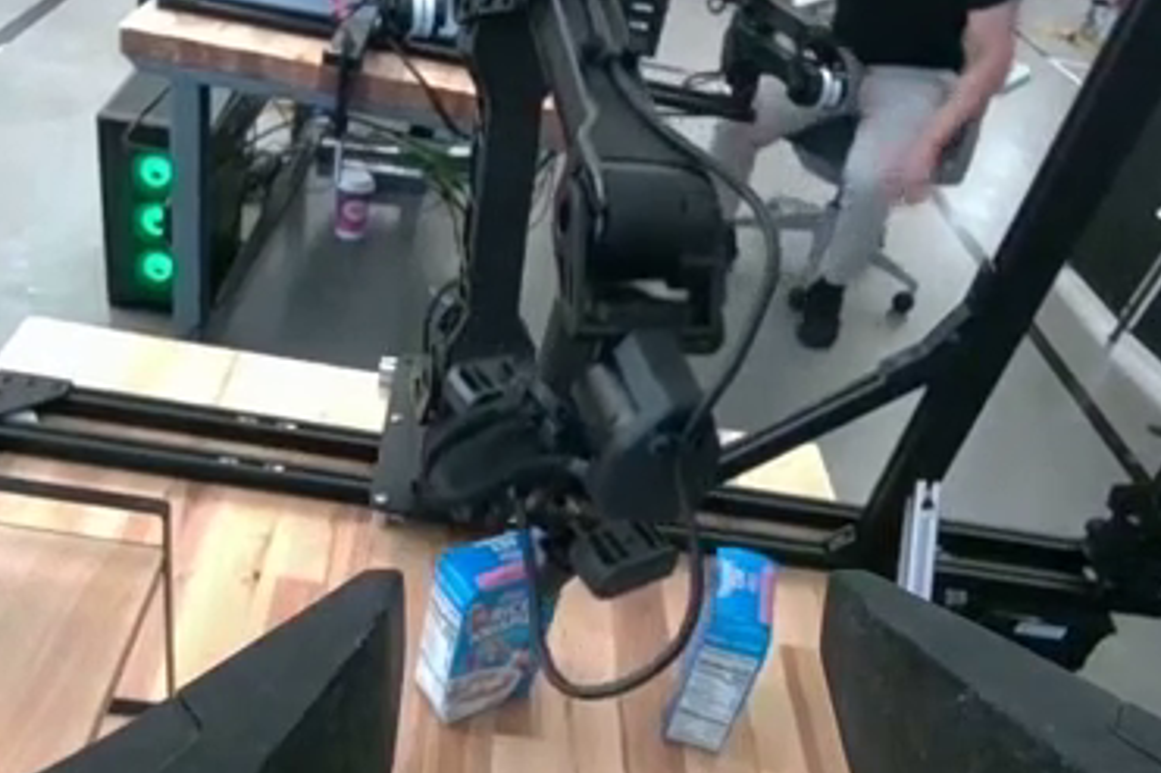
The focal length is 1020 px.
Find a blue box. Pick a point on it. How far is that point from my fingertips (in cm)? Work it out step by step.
Where the fingertips would meet: pixel (629, 620), depth ≈ 11.0 cm
Blue box: pixel (733, 624), depth ≈ 63.9 cm
Ahead = object depth - fingertip depth = 63.9 - 11.0 = 52.9 cm
Right of the fingertips ≈ 11.5 cm
Down from the fingertips ≈ 9.5 cm
Straight-line distance = sqrt(ahead^2 + right^2 + down^2) = sqrt(52.9^2 + 11.5^2 + 9.5^2) = 55.0 cm
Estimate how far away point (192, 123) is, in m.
1.711
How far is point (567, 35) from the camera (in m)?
0.534
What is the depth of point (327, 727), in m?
0.077
